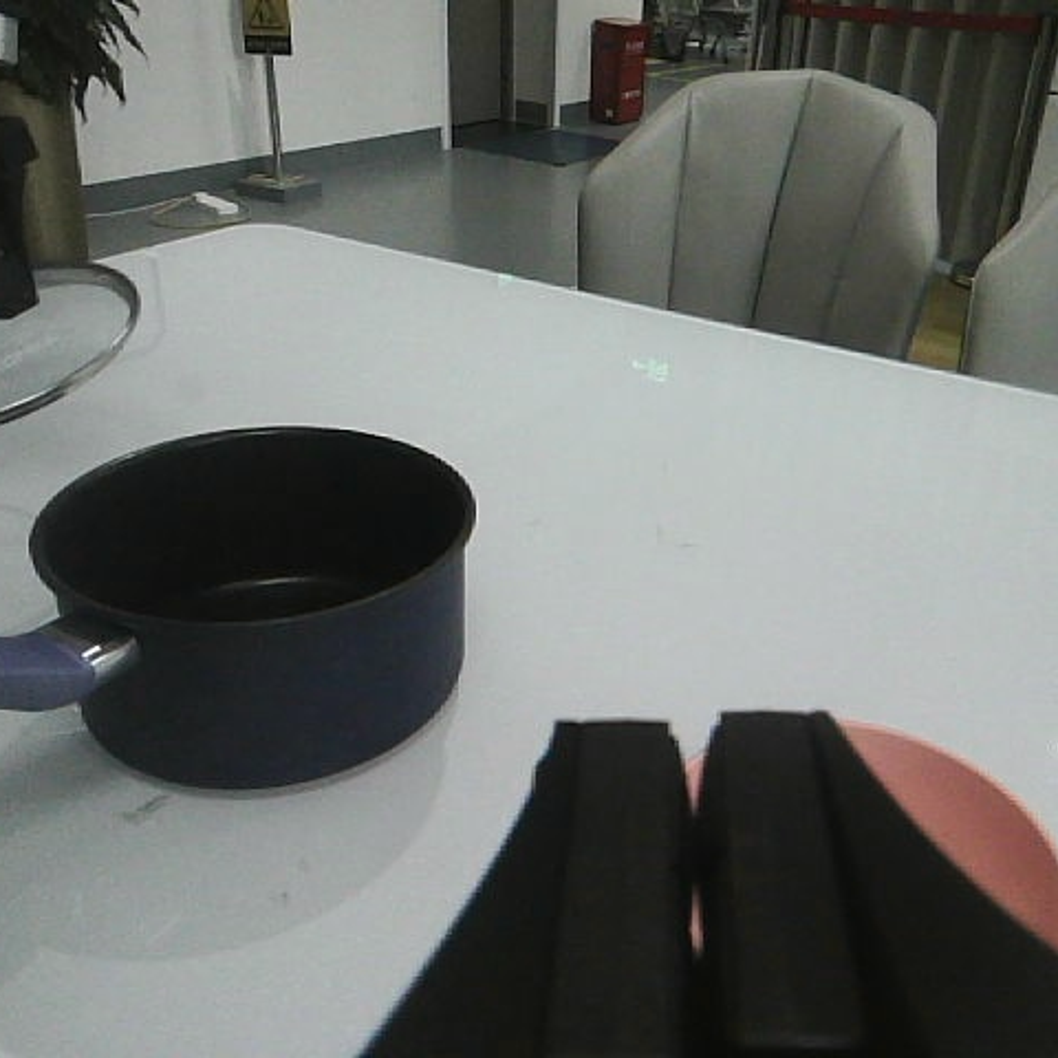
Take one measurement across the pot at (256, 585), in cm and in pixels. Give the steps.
Actual span: about 15.5 cm
Edge pixels: (51, 590), (462, 623)
Span in the image = sqrt((462 - 51)^2 + (623 - 590)^2) = 412 px
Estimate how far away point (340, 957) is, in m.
0.37
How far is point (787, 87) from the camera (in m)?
1.44
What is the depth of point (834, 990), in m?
0.08
